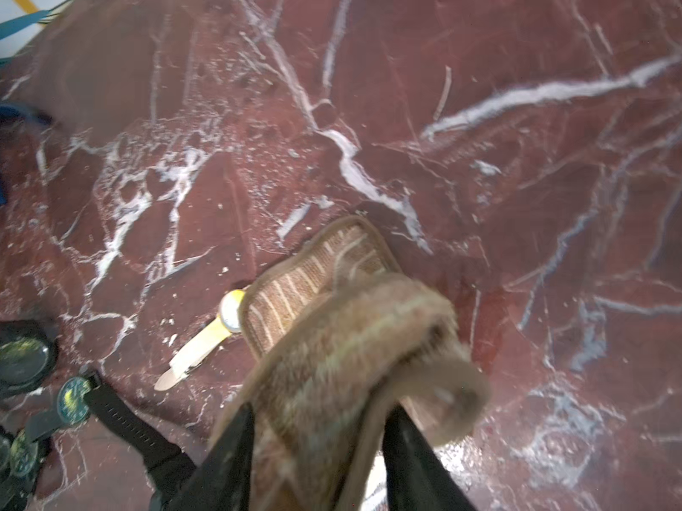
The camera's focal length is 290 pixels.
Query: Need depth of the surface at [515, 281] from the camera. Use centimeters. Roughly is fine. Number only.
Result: 18
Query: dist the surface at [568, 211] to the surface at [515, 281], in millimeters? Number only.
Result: 46
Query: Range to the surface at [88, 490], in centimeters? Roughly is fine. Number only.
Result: 26
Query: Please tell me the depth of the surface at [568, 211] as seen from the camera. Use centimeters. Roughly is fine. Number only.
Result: 17
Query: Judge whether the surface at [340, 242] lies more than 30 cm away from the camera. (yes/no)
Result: no
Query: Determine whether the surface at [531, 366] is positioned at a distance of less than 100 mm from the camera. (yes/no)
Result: no
